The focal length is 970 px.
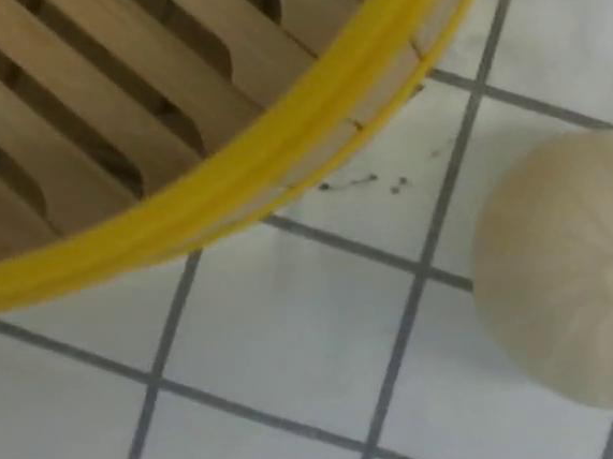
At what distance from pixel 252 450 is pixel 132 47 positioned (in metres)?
0.090

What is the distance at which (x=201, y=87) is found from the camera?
0.611ft

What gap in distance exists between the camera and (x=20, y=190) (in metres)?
0.194

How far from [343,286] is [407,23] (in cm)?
8.1

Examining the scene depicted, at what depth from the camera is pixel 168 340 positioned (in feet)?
0.717

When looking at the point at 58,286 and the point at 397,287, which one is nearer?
the point at 58,286

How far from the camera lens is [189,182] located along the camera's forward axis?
148 millimetres

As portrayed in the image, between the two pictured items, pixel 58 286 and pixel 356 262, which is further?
pixel 356 262

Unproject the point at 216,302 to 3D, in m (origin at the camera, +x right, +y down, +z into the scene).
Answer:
(-0.019, 0.016, 0.217)

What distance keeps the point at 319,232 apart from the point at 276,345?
0.026m

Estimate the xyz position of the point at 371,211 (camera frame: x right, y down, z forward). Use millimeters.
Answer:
(14, -4, 210)

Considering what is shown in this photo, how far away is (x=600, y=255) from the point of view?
166mm

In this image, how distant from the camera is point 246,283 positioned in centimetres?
21.6

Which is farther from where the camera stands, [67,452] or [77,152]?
[67,452]

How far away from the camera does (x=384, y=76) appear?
0.153 metres

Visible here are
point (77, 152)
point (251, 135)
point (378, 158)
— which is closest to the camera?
point (251, 135)

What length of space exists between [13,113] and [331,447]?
3.73 inches

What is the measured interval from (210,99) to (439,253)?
0.060 meters

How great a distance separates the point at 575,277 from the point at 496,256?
1.7cm

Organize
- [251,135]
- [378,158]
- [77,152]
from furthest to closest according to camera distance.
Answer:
[378,158], [77,152], [251,135]

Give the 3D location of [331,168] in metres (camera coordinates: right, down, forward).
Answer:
(0.005, -0.012, 0.200)

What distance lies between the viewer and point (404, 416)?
0.690ft

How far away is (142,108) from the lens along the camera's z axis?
0.616 ft
